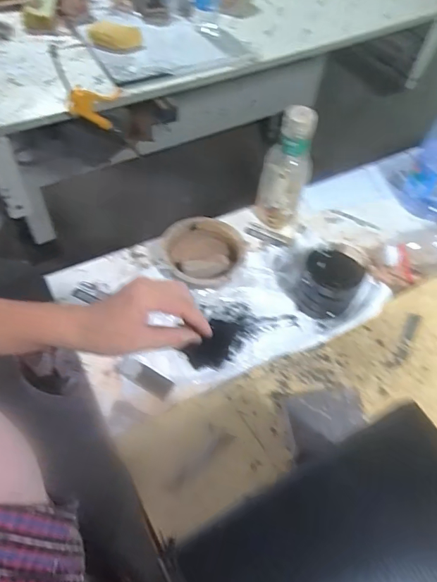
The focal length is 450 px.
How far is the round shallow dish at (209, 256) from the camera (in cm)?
72.0
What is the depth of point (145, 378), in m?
0.598
